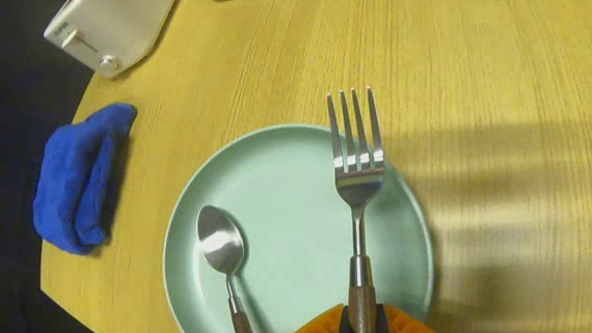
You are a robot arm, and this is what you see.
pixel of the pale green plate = (296,205)
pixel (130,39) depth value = 39.8 cm
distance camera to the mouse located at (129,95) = not found
